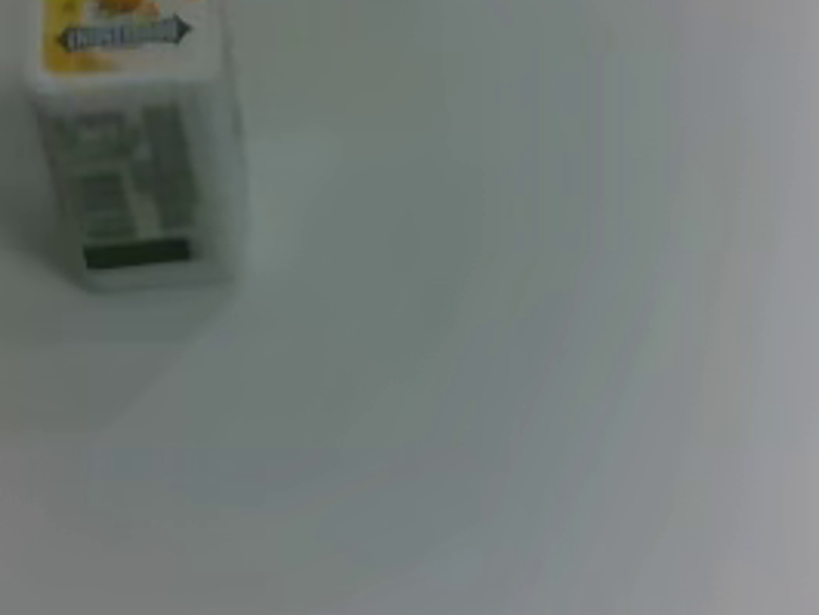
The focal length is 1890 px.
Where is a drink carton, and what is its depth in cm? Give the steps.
Position in the image: (125, 115)
Edge pixels: (34, 129), (239, 100)
Apparent size = √((239 - 34)² + (129 - 100)²) = 207 px
Physical size ≈ 4.3 cm
Distance from the camera = focal length · physical size / apparent size = 1890 · 4.3 / 207 = 39.3 cm
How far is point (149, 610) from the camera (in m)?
0.399
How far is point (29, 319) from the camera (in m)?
0.444
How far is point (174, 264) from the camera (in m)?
0.438
